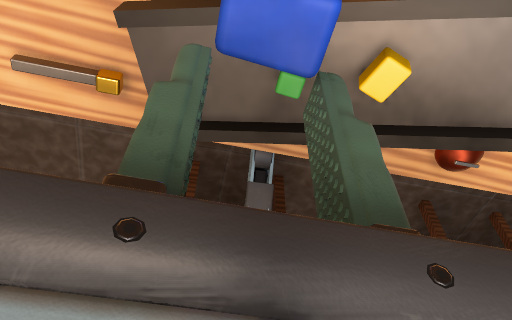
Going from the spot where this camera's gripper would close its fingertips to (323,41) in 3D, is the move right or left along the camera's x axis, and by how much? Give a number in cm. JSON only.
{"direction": "right", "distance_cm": 2.0}

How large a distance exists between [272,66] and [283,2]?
0.074ft

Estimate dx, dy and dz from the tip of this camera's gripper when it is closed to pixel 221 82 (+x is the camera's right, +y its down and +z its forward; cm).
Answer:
(-4.2, -6.2, 32.2)

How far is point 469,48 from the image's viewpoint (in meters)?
0.394

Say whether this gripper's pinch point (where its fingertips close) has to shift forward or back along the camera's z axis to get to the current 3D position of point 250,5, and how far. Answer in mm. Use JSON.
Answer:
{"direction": "back", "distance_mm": 23}

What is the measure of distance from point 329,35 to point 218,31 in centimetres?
3.7

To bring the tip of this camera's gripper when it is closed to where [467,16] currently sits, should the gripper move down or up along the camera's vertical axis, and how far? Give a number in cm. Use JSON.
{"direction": "up", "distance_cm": 9.8}

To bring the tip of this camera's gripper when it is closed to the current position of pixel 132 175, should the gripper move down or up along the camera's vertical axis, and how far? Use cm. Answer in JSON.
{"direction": "down", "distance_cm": 3.2}

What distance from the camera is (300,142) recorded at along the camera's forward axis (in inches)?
19.02

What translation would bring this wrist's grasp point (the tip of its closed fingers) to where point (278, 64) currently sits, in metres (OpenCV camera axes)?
(0.006, -0.004, -0.012)

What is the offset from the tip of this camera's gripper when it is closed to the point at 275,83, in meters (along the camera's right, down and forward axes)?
(0.021, -0.058, 0.309)

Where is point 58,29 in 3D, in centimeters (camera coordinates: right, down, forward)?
(-25.1, -16.6, 51.1)

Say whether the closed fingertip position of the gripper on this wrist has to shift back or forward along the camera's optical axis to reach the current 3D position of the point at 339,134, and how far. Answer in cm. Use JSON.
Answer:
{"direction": "back", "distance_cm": 3.3}

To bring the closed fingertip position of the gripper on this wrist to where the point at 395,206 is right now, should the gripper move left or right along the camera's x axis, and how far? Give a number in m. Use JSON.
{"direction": "right", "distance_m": 0.032}

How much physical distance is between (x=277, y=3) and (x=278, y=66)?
22mm

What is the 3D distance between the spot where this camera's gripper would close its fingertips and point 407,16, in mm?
275

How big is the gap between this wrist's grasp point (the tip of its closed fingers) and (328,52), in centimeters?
29.6

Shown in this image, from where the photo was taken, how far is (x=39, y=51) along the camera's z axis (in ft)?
1.740

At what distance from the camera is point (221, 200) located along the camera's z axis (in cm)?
183.5

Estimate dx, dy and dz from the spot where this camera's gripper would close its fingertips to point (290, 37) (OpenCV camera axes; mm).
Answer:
(10, -11, -19)
